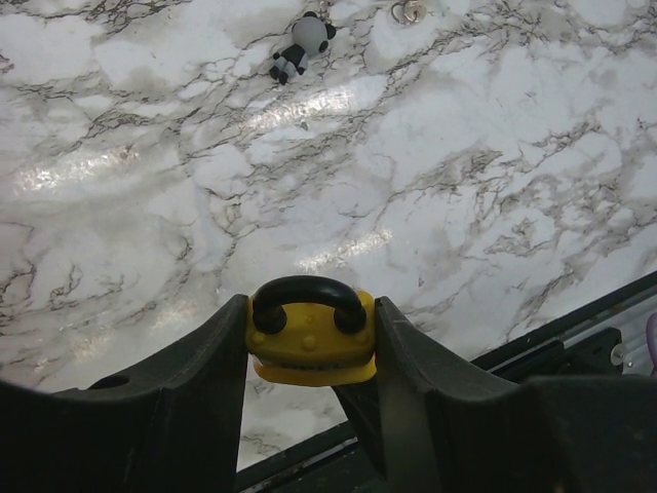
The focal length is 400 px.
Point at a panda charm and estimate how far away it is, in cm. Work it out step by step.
Pixel: (311, 33)
Opposite edges: (278, 80), (321, 21)
Span in pixels = √((321 - 278)² + (80 - 21)²) = 73 px
True span ≈ 5.4 cm
Depth = focal length · true span / span in pixels = 400 · 5.4 / 73 = 29.6 cm
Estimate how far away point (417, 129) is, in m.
0.36
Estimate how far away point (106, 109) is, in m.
0.27
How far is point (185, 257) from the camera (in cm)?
31.0
